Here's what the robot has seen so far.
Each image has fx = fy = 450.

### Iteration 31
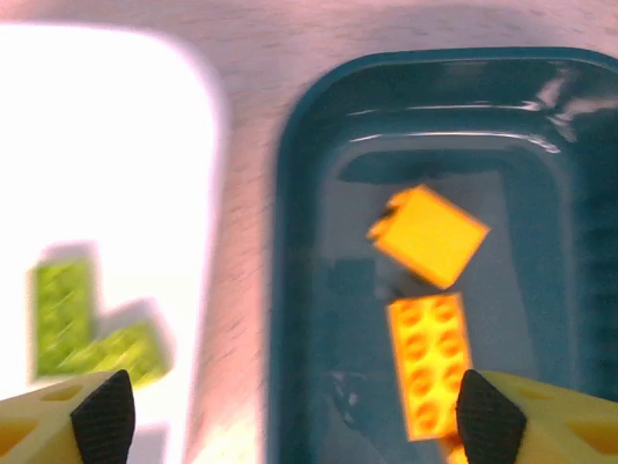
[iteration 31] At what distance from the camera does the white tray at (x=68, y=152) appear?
10.2 inches

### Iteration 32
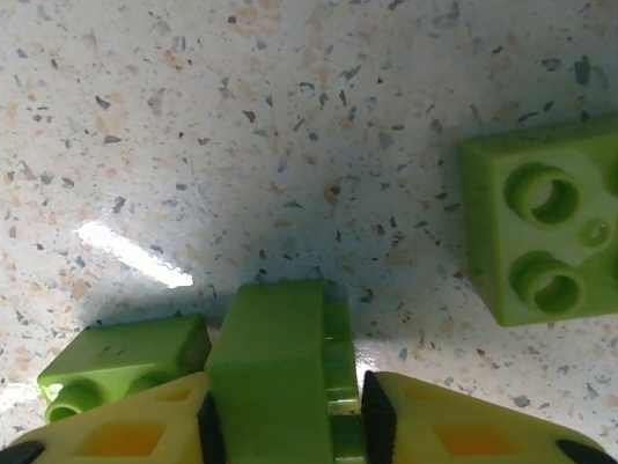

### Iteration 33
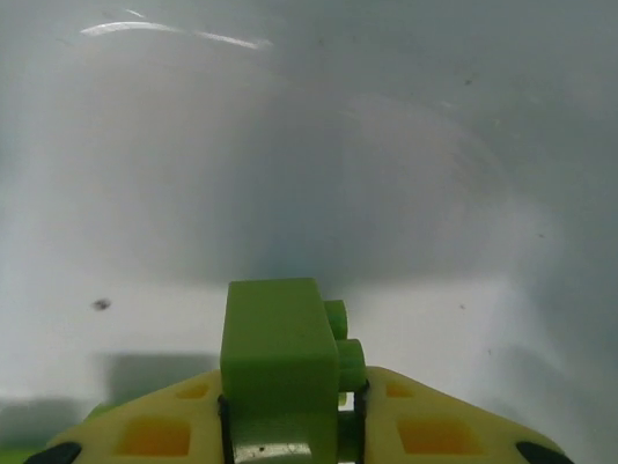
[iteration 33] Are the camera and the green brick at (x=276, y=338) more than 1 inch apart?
yes
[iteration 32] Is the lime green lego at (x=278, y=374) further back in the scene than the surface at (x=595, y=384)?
no

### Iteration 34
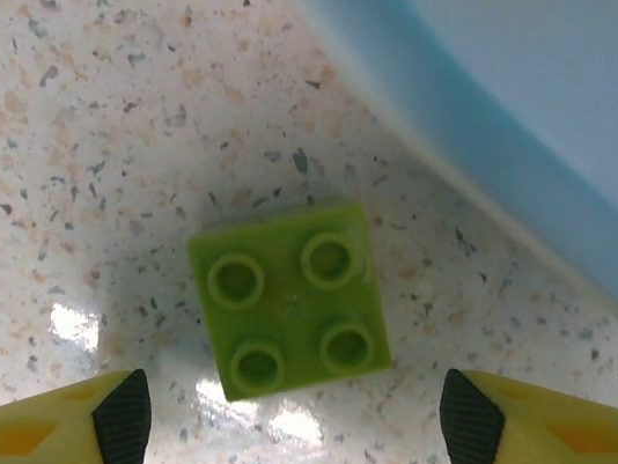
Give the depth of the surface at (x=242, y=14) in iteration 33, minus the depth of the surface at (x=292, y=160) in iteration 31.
-3.7 inches
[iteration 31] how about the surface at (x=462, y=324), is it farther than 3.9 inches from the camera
yes
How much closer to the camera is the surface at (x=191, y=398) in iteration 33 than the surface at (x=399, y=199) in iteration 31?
5.8 inches
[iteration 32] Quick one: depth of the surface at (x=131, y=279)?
4.1 inches
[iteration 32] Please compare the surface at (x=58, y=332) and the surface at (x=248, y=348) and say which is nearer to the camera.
the surface at (x=248, y=348)
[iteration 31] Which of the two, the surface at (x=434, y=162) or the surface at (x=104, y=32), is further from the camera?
the surface at (x=434, y=162)
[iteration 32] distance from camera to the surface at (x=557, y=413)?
4.3 inches
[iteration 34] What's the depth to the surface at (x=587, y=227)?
3.9 inches
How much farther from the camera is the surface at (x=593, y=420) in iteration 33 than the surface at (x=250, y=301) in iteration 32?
1.3 inches
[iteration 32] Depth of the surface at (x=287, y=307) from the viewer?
3.5 inches
